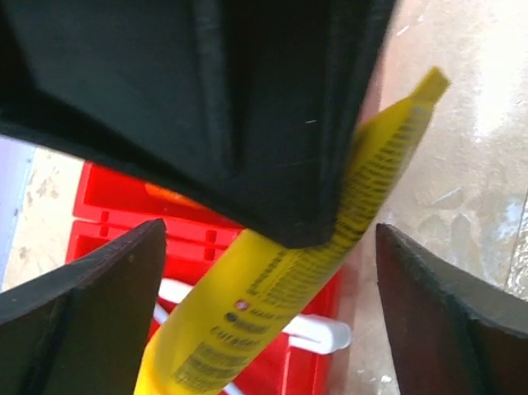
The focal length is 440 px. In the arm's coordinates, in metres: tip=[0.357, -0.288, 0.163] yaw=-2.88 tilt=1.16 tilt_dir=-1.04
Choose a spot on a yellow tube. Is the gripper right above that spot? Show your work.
Yellow tube: at (262, 282)
Spot straight below the gripper: (402, 249)
Gap right in the picture ≈ 0.013 m, ignoring height (the point only appears left of the landing spot because of the viewpoint)
Gap up in the picture ≈ -0.015 m
Picture right, in the arm's axes = (cos(yaw), sin(yaw)) = (cos(-2.88), sin(-2.88)) = (-0.966, -0.259)
Picture up, in the arm's axes = (-sin(yaw), cos(yaw)) = (0.259, -0.966)
Move = gap right × picture right + gap up × picture up = 0.013 × (-0.966, -0.259) + (-0.015) × (0.259, -0.966) = (-0.016, 0.011) m
New position = tip + move = (0.357, -0.288) + (-0.016, 0.011) = (0.341, -0.277) m
Length of the move = √((-0.016)² + 0.011²) = 0.019 m
Lined up (within 0.02 m)? 0.019 < 0.02, so yes
